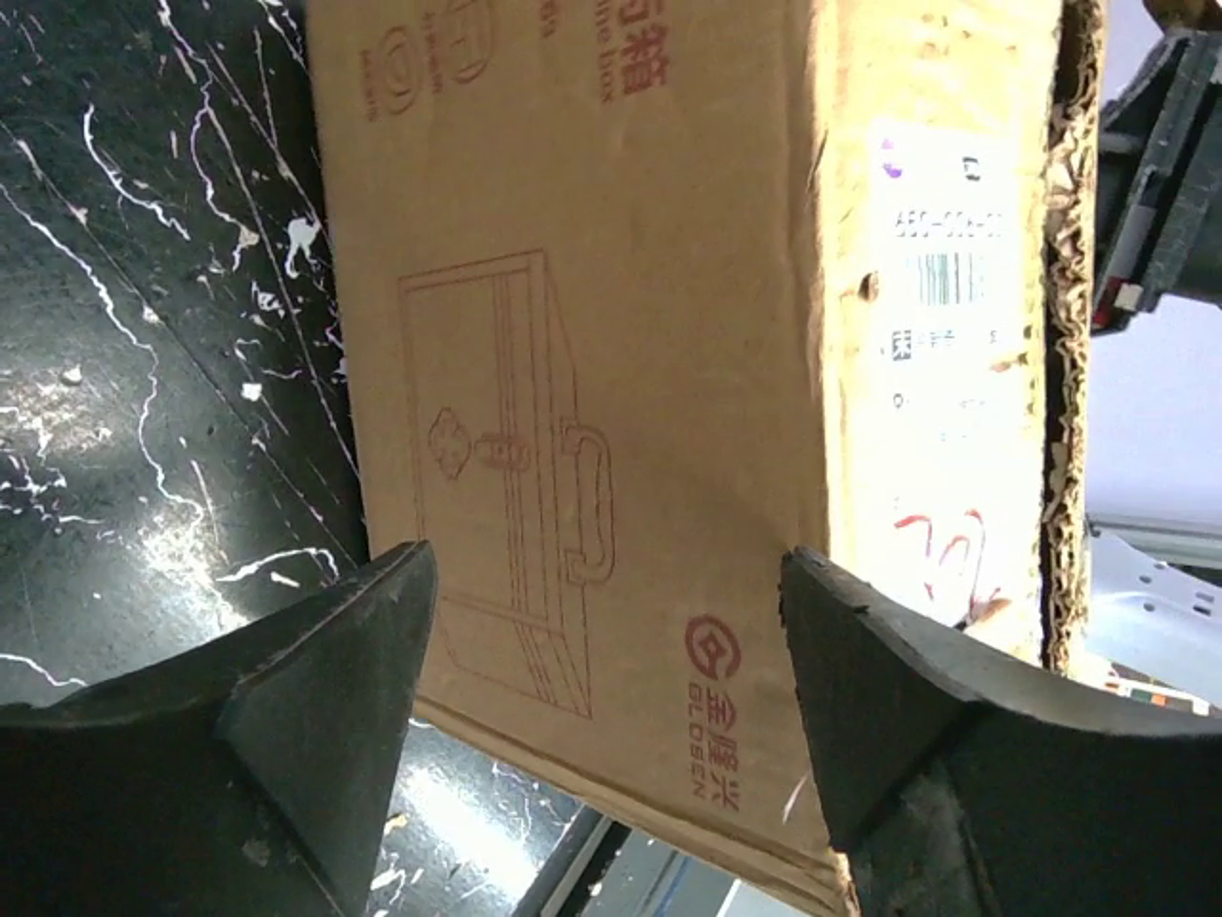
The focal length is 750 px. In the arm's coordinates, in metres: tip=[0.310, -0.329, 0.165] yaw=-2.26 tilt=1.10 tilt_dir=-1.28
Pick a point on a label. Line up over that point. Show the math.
Label: at (944, 186)
Spot straight below the gripper: (277, 509)
Error right in the image ≈ 0.054 m
Error up in the image ≈ 0.079 m
Image right, in the arm's axes = (cos(yaw), sin(yaw)) = (cos(-2.26), sin(-2.26)) = (-0.636, -0.772)
Image up, in the arm's axes = (-sin(yaw), cos(yaw)) = (0.772, -0.636)
Move = error right * image right + error up * image up = 0.054 * (-0.636, -0.772) + 0.079 * (0.772, -0.636) = (0.027, -0.092) m
New position = tip + move = (0.310, -0.329) + (0.027, -0.092) = (0.337, -0.421) m
Distance to move = sqrt(0.027^2 + (-0.092)^2) = 0.096 m
Lined up before moving (within 0.02 m)? 0.096 >= 0.02, so no
